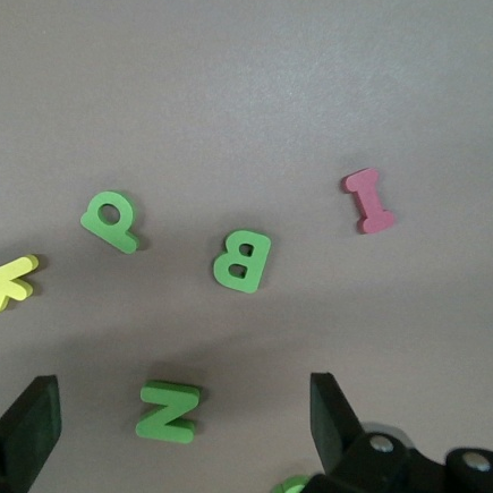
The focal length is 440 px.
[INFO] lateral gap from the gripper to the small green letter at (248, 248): 2.9 centimeters right
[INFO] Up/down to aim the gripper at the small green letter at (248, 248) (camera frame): up
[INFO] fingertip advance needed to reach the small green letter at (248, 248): 7.0 centimeters
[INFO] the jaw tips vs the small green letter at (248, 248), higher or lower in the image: lower
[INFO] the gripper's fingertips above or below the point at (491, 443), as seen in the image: above
